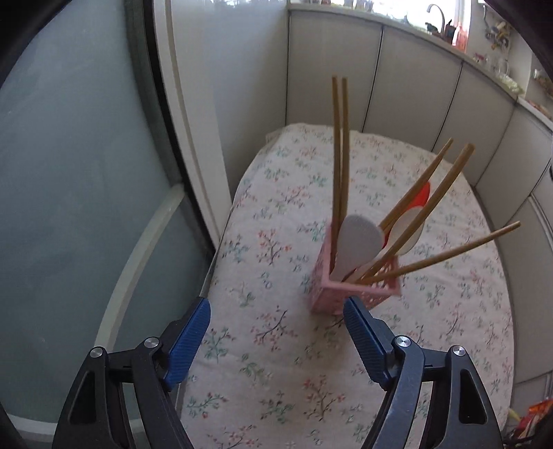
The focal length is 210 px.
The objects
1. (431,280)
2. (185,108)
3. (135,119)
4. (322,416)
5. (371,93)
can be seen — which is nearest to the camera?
(135,119)

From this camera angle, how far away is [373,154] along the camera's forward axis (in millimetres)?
468

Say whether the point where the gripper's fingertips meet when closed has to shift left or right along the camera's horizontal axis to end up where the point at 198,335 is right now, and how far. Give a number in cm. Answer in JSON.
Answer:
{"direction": "left", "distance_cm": 3.8}

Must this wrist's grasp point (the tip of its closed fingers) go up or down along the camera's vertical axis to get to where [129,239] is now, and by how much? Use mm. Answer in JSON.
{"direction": "up", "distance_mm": 38}

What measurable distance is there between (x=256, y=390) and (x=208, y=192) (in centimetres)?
24.1

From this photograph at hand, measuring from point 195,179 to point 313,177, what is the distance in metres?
0.261

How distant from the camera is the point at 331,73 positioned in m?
0.715

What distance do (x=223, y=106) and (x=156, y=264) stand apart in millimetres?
423

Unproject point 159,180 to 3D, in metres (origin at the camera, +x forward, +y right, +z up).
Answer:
(0.180, -0.116, 0.061)

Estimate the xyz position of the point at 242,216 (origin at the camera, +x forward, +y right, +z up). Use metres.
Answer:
(0.323, -0.055, 0.040)

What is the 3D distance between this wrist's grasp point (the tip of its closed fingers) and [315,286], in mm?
115

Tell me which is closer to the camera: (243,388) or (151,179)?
(151,179)

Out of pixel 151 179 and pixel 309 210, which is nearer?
pixel 151 179

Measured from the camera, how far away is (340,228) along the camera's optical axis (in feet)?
0.629

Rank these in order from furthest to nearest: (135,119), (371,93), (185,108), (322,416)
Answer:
(371,93)
(322,416)
(185,108)
(135,119)

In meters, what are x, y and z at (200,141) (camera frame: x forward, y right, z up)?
(0.196, -0.081, 0.106)

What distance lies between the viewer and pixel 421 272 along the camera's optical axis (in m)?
0.288

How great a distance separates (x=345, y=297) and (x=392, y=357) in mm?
129

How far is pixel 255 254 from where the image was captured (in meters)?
0.298

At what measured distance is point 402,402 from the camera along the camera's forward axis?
4.1 cm

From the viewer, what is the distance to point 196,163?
0.658ft

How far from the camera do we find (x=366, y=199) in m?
0.379

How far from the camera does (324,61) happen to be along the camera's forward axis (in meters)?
0.676

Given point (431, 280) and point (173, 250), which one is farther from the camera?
point (431, 280)

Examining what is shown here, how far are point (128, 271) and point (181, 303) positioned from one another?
123 millimetres

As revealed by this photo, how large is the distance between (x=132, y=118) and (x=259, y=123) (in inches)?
25.59

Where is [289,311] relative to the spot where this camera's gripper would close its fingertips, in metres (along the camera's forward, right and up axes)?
(0.127, 0.015, -0.051)
